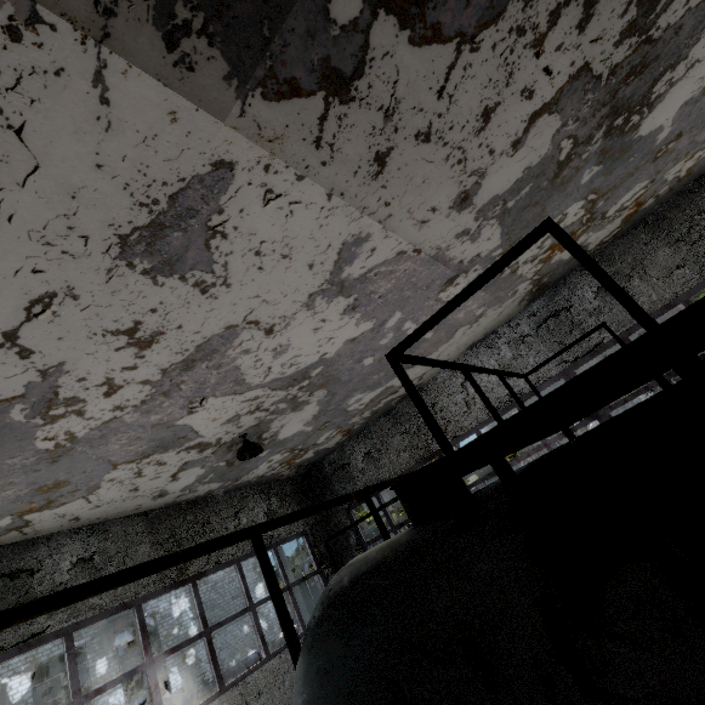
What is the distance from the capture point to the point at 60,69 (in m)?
2.33

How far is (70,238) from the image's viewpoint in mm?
3186

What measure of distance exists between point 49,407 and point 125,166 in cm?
343

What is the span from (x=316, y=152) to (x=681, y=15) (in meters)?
4.40

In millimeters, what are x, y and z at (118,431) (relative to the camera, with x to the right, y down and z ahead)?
(-3624, 1222, 5932)

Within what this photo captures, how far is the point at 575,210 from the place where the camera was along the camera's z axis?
699 cm

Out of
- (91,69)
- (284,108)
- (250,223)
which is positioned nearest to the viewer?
(91,69)

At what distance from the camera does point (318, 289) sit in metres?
5.35

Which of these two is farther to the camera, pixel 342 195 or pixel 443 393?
pixel 443 393

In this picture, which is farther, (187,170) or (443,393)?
(443,393)

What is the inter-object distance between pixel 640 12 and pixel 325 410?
8211 mm

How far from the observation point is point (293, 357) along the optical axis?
259 inches

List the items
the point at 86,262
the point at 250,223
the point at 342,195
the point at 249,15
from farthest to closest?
the point at 342,195 → the point at 250,223 → the point at 86,262 → the point at 249,15

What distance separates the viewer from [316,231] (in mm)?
4427

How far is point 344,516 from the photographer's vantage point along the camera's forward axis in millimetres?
12936

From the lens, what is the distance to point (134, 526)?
911cm

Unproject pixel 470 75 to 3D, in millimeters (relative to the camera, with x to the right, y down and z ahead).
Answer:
(1111, -2612, 3718)

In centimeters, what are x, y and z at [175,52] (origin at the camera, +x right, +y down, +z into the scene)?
(-115, -195, 253)

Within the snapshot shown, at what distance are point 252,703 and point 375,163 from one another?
36.3ft

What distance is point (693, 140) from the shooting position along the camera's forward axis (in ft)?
22.6

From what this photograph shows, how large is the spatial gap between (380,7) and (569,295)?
27.8 feet

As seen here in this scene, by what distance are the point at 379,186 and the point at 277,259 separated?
4.60ft

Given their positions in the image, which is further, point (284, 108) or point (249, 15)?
point (284, 108)
